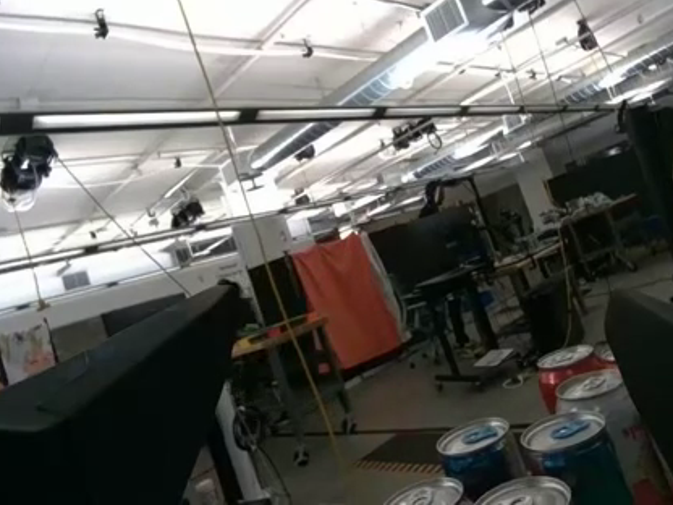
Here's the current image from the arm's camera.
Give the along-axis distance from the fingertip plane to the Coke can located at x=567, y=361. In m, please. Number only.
0.312
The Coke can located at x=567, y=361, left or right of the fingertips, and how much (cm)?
right 16.6
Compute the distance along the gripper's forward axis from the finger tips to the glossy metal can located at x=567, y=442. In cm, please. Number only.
14.2
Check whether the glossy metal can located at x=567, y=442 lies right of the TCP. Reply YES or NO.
YES.
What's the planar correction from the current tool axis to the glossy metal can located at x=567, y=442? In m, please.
right 0.100; down 0.168
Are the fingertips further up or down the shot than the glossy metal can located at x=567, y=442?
Up.
